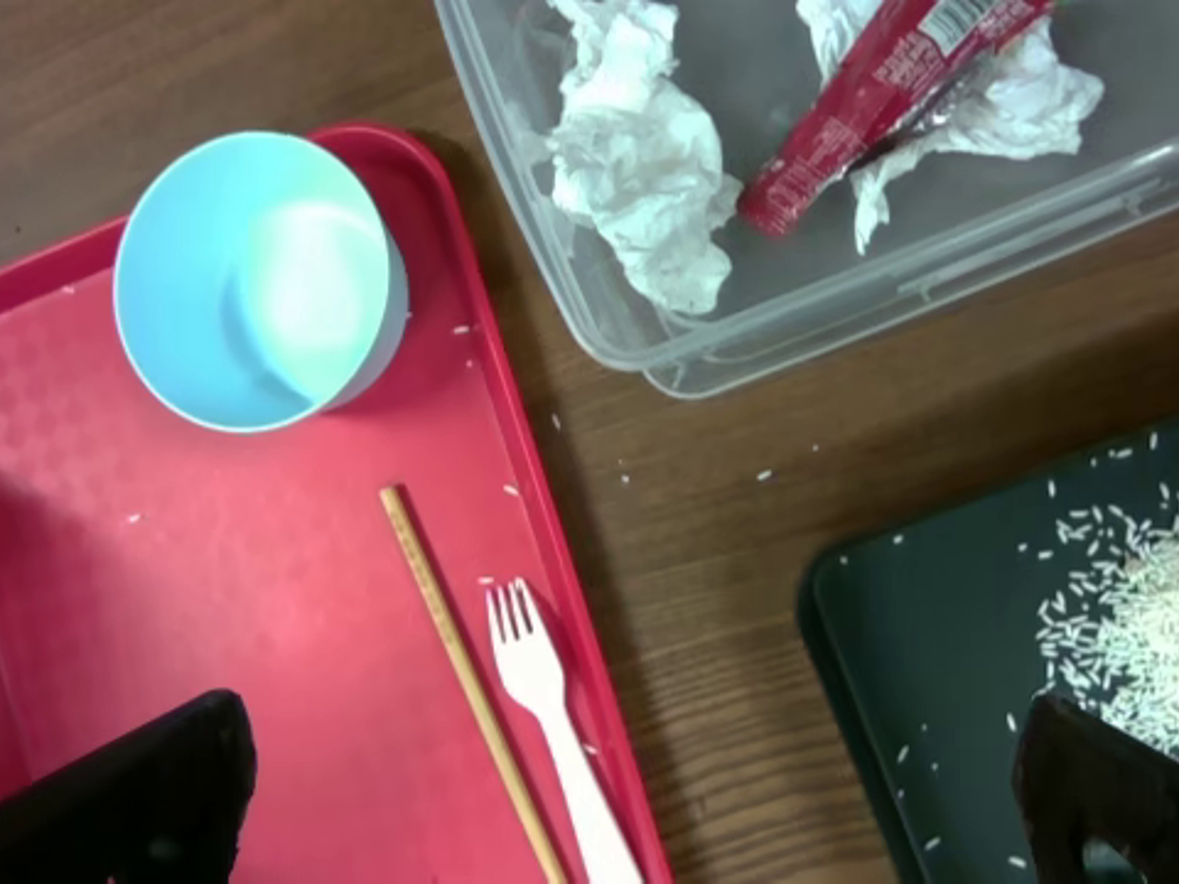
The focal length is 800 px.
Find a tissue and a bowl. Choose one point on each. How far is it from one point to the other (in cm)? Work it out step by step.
Tissue: pixel (642, 148), depth: about 29.8 cm
Bowl: pixel (259, 278), depth: about 35.8 cm
Difference across the image: about 17.6 cm
Depth difference = 35.8 - 29.8 = 6.0 cm
Distance = sqrt(difference across the image^2 + depth difference^2) = sqrt(17.6^2 + 6.0^2) = 18.6 cm
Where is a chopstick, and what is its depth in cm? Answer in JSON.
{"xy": [463, 674], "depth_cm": 33.8}
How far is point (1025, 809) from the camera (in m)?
0.094
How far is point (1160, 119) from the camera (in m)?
0.306
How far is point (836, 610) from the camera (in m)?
0.318
